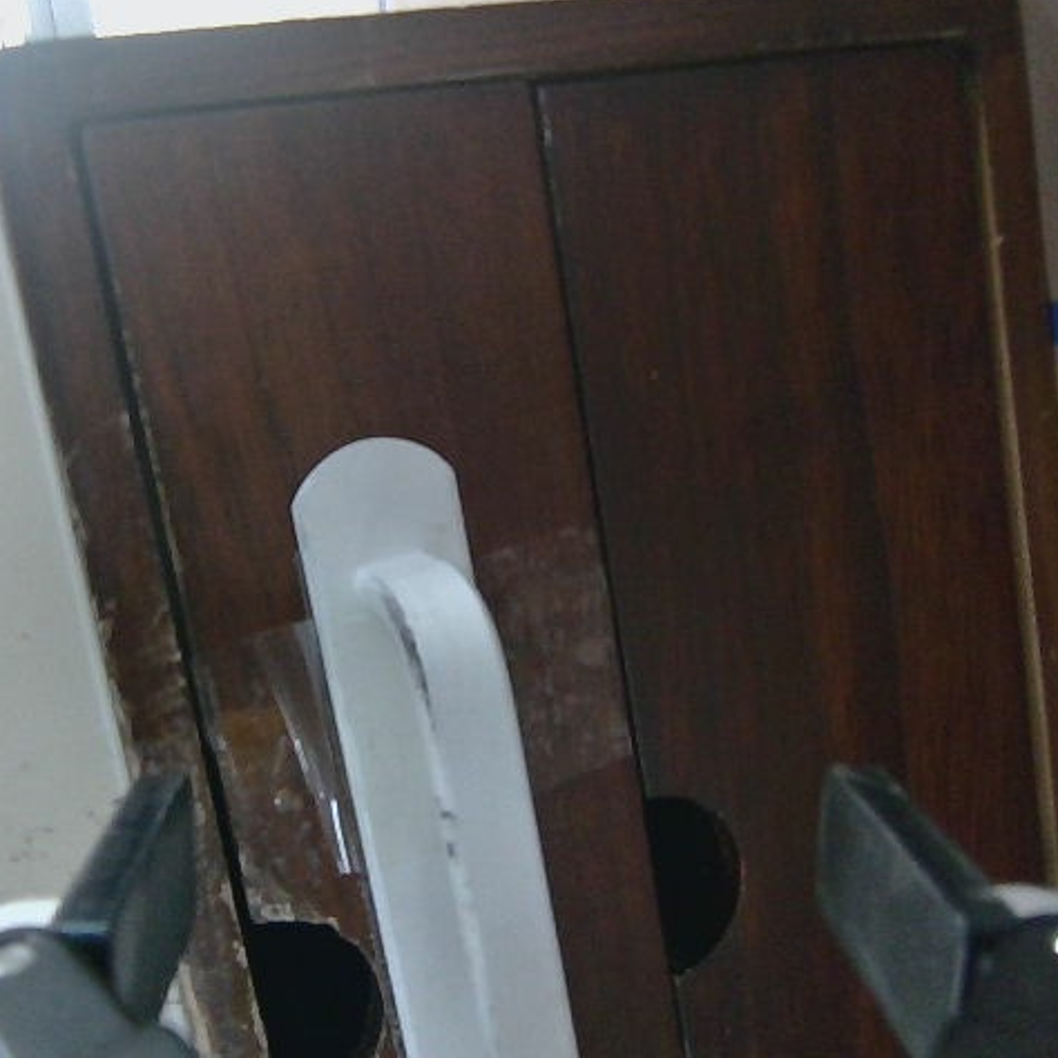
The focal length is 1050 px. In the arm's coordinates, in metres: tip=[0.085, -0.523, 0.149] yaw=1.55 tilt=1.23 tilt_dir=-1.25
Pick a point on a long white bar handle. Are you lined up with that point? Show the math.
Long white bar handle: pixel (418, 679)
Where the gripper would land if lowered straight down: (503, 771)
Offset right in the picture ≈ -0.009 m
Offset up in the picture ≈ 0.014 m
Picture right, in the arm's axes = (cos(yaw), sin(yaw)) = (cos(1.55), sin(1.55)) = (0.021, 1.000)
Picture up, in the arm's axes = (-sin(yaw), cos(yaw)) = (-1.000, 0.021)
Move = offset right × picture right + offset up × picture up = -0.009 × (0.021, 1.000) + 0.014 × (-1.000, 0.021) = (-0.014, -0.009) m
New position = tip + move = (0.085, -0.523) + (-0.014, -0.009) = (0.071, -0.532) m
Distance to move = √((-0.014)² + (-0.009)²) = 0.017 m
Lined up (within 0.02 m)? 0.017 < 0.02, so yes
